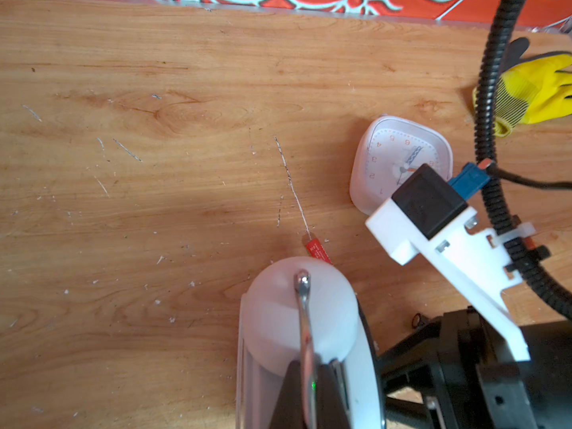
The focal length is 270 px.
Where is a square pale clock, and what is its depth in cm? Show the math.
Location: (400, 165)
Edge pixels: (350, 176), (442, 135)
Apparent span = sqrt((442 - 350)^2 + (176 - 135)^2) = 101 px
Physical span: about 10.0 cm
Depth = focal length * physical span / apparent span = 270 * 10.0 / 101 = 26.7 cm
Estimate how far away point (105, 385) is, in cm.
18.3
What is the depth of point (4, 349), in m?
0.179
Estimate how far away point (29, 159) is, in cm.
22.6
